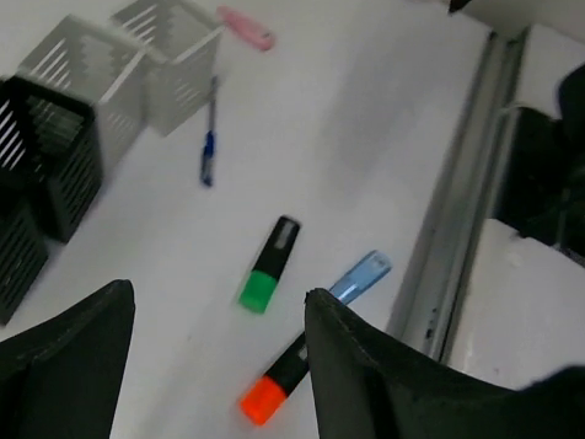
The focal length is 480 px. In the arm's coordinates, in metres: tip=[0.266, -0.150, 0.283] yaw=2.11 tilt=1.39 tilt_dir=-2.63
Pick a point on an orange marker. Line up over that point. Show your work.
Orange marker: pixel (279, 380)
Going straight down, the gripper lands at: (176, 426)
Error right in the picture ≈ 0.083 m
Error up in the picture ≈ 0.038 m
Picture right, in the arm's axes = (cos(yaw), sin(yaw)) = (cos(2.11), sin(2.11)) = (-0.513, 0.858)
Picture up, in the arm's axes = (-sin(yaw), cos(yaw)) = (-0.858, -0.513)
Move = error right · picture right + error up · picture up = 0.083 · (-0.513, 0.858) + 0.038 · (-0.858, -0.513) = (-0.075, 0.052) m
Target = tip + move = (0.266, -0.150) + (-0.075, 0.052) = (0.191, -0.098) m
Distance to move = √((-0.075)² + 0.052²) = 0.091 m
Lined up already (within 0.02 m)? 0.091 ≥ 0.02, so no
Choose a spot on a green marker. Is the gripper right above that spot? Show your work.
Green marker: pixel (268, 264)
Going straight down, the gripper lands at: (176, 426)
Error right in the picture ≈ 0.075 m
Error up in the picture ≈ 0.143 m
Picture right, in the arm's axes = (cos(yaw), sin(yaw)) = (cos(2.11), sin(2.11)) = (-0.513, 0.858)
Picture up, in the arm's axes = (-sin(yaw), cos(yaw)) = (-0.858, -0.513)
Move = error right · picture right + error up · picture up = 0.075 · (-0.513, 0.858) + 0.143 · (-0.858, -0.513) = (-0.161, -0.009) m
Target = tip + move = (0.266, -0.150) + (-0.161, -0.009) = (0.105, -0.159) m
Distance to move = √((-0.161)² + (-0.009)²) = 0.161 m
Lined up (within 0.02 m)? 0.161 ≥ 0.02, so no
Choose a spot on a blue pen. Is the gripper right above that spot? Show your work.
Blue pen: pixel (209, 148)
Going straight down, the gripper lands at: (176, 426)
Error right in the picture ≈ 0.015 m
Error up in the picture ≈ 0.276 m
Picture right, in the arm's axes = (cos(yaw), sin(yaw)) = (cos(2.11), sin(2.11)) = (-0.513, 0.858)
Picture up, in the arm's axes = (-sin(yaw), cos(yaw)) = (-0.858, -0.513)
Move = error right · picture right + error up · picture up = 0.015 · (-0.513, 0.858) + 0.276 · (-0.858, -0.513) = (-0.245, -0.129) m
Target = tip + move = (0.266, -0.150) + (-0.245, -0.129) = (0.021, -0.279) m
Distance to move = √((-0.245)² + (-0.129)²) = 0.277 m
Lined up (within 0.02 m)? 0.277 ≥ 0.02, so no
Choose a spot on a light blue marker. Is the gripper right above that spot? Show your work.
Light blue marker: pixel (359, 278)
Going straight down, the gripper lands at: (176, 426)
Error right in the picture ≈ 0.164 m
Error up in the picture ≈ 0.138 m
Picture right, in the arm's axes = (cos(yaw), sin(yaw)) = (cos(2.11), sin(2.11)) = (-0.513, 0.858)
Picture up, in the arm's axes = (-sin(yaw), cos(yaw)) = (-0.858, -0.513)
Move = error right · picture right + error up · picture up = 0.164 · (-0.513, 0.858) + 0.138 · (-0.858, -0.513) = (-0.203, 0.070) m
Target = tip + move = (0.266, -0.150) + (-0.203, 0.070) = (0.063, -0.080) m
Distance to move = √((-0.203)² + 0.070²) = 0.215 m
Lined up (within 0.02 m)? 0.215 ≥ 0.02, so no
